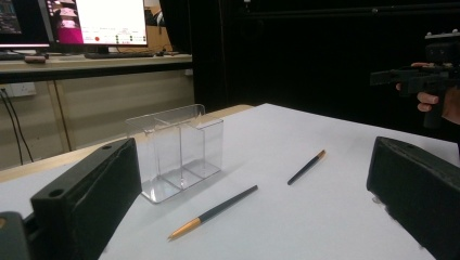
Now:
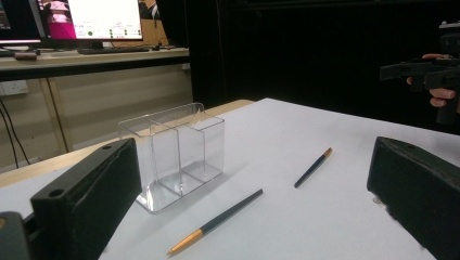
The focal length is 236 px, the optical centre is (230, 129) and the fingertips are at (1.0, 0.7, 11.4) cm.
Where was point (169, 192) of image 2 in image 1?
[171, 186]
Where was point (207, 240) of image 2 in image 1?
[205, 227]
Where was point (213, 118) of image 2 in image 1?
[213, 119]
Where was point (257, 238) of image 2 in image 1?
[251, 227]
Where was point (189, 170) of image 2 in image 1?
[189, 167]
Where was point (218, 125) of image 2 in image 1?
[218, 124]
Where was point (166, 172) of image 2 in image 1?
[168, 168]
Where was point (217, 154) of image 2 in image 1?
[216, 153]
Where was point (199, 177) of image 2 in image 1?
[198, 173]
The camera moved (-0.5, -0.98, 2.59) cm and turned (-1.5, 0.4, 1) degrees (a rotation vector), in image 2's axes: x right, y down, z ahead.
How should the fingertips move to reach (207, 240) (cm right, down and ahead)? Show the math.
Match in image 1: (205, 227)
Lens distortion: small
Without the rotation = (205, 227) rotated by (1.5, -0.4, -1) degrees = (205, 220)
Disparity in y = 220 - 240 = -20 px
Pixels from centre = 220 - 129 = 91 px
Depth = (focal length · move down - pixels from centre · move ahead) / disparity = (236 · (-0.98) - 91 · 2.59) / (-20) = (-231.28 - 235.69) / (-20) = -466.97 / (-20) = 23.3 cm
Right of the camera = (x - centre x) · depth / focal length = (207 - 230) · 23.3 / 236 = -2.3 cm
Down from the camera = (y - centre y) · depth / focal length = (240 - 129) · 23.3 / 236 = 11.0 cm
From the fingertips = (right, down, depth) - fingertips = (-2.3, 11.0, 23.3) - (1.0, 0.7, 11.4) = (-3.3, 10.3, 11.9) cm
Between the fingers? no
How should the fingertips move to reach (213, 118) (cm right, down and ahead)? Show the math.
Match in image 1: (213, 119)
Lens distortion: small
Without the rotation = (213, 119) rotated by (1.5, -0.4, -1) degrees = (211, 113)
Disparity in y = 113 - 118 = -5 px, too small to triangulate
Depth ≈ 34.0 cm
Right of the camera = (x - centre x) · depth / focal length = (213 - 230) · 34.0 / 236 = -2.4 cm
Down from the camera = (y - centre y) · depth / focal length = (118 - 129) · 34.0 / 236 = -1.6 cm
From the fingertips = (right, down, depth) - fingertips = (-2.4, -1.6, 34.0) - (1.0, 0.7, 11.4) = (-3.4, -2.3, 22.6) cm
Between the fingers? no
